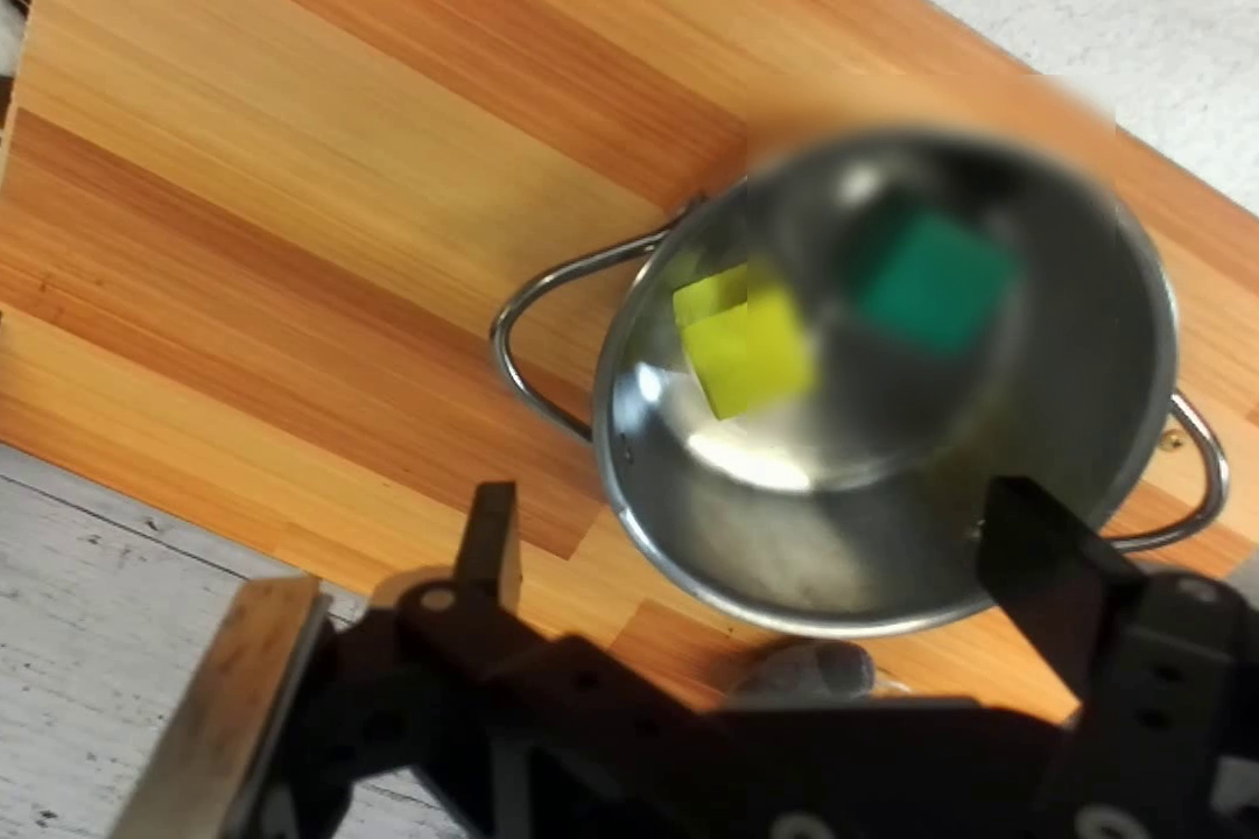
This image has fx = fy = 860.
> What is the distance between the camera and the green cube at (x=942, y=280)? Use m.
roughly 0.226 meters
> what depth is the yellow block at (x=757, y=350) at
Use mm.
roughly 223 millimeters
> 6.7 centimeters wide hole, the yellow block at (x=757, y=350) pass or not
yep
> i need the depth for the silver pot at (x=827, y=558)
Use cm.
roughly 22.8 centimeters
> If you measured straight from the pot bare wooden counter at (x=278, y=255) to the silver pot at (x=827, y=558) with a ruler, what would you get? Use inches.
roughly 7.0 inches
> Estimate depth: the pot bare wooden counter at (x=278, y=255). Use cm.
roughly 25.1 centimeters
